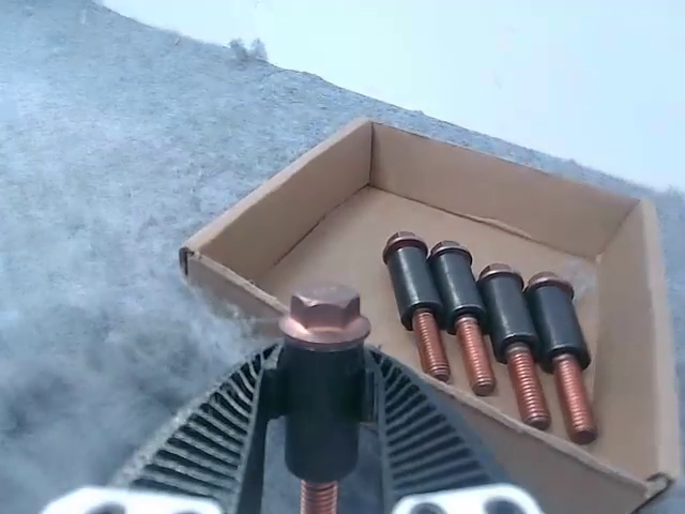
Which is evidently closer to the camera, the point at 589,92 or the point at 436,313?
the point at 436,313

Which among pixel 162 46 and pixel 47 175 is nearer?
pixel 47 175

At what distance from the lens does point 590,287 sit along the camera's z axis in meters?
0.243

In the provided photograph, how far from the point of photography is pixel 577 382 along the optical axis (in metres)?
0.180

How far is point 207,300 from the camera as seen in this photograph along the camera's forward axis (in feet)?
0.530

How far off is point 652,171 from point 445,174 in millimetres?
185

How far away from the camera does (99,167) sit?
0.900ft

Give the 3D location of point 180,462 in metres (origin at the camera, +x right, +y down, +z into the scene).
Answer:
(-0.029, 0.034, 0.081)

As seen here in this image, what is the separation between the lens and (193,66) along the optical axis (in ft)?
1.411

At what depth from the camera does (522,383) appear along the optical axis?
0.178 metres

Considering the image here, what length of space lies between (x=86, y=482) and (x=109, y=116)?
0.874 ft

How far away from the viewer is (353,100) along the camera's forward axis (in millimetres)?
418

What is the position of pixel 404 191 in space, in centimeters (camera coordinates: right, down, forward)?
(3.0, -4.0, 28.7)

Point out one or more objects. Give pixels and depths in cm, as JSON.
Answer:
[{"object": "cardboard box", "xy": [272, 214], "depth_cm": 20.4}]

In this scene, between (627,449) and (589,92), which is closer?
(627,449)

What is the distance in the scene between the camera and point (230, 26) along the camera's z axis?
0.468 meters

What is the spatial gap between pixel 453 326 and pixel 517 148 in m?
0.234

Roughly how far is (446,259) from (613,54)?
0.731 feet
